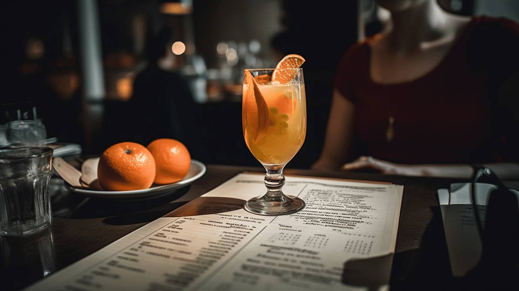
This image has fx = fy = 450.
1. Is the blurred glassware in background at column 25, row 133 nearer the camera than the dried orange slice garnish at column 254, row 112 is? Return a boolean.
False
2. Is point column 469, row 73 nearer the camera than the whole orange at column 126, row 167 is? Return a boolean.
False
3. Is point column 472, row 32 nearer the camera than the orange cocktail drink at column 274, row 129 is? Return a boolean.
False
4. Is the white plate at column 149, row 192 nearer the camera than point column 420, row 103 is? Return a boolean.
True
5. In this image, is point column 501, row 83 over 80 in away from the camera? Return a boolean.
False
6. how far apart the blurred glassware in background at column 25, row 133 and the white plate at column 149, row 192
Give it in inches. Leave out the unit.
13.9
